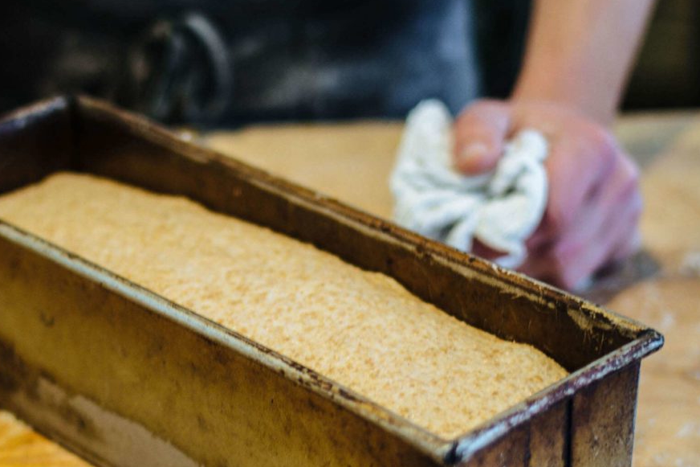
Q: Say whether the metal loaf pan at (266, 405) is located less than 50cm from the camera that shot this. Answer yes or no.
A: No.
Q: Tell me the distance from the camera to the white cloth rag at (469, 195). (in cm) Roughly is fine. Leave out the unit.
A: 100
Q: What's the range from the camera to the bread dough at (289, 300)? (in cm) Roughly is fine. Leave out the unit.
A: 91
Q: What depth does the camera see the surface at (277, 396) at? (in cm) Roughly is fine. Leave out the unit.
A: 83
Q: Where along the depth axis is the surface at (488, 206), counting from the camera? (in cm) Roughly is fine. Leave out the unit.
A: 99
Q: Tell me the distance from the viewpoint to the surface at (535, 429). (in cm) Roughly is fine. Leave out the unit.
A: 80
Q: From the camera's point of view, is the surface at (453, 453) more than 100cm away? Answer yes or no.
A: No.
